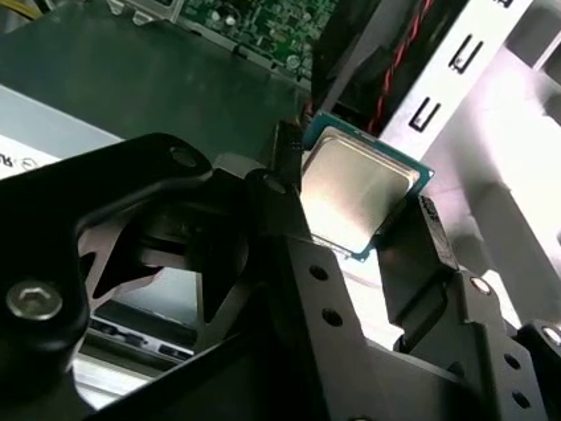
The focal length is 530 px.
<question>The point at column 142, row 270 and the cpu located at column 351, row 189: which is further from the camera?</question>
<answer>It's the cpu located at column 351, row 189.</answer>
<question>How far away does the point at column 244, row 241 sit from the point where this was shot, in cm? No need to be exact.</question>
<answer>Approximately 11 centimeters.</answer>
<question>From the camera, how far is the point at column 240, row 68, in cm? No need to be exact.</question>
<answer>I'd estimate 31 centimeters.</answer>
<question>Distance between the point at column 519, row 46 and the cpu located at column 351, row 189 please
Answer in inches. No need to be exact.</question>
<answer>About 9 inches apart.</answer>
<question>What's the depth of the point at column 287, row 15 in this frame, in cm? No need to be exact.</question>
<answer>Estimated at 30 centimeters.</answer>
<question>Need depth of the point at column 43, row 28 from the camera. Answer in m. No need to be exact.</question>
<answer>0.23 meters.</answer>
